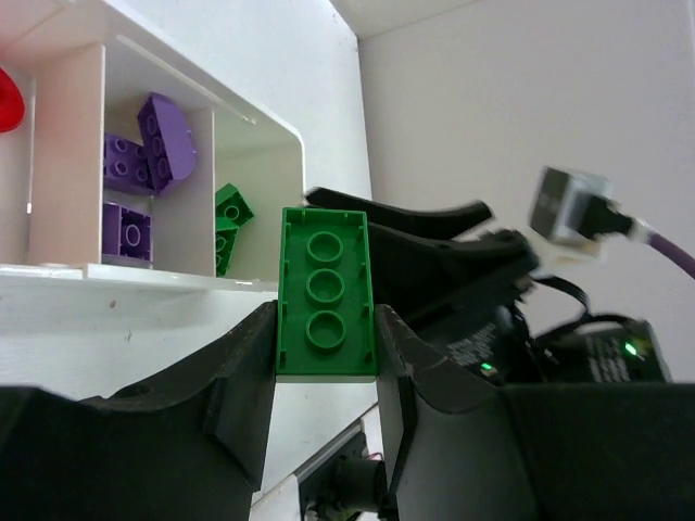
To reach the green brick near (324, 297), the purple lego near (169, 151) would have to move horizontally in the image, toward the right.
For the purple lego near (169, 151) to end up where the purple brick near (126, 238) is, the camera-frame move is 0.015 m to the left, 0.059 m down and 0.027 m back.
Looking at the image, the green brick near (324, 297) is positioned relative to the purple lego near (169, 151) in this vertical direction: down.
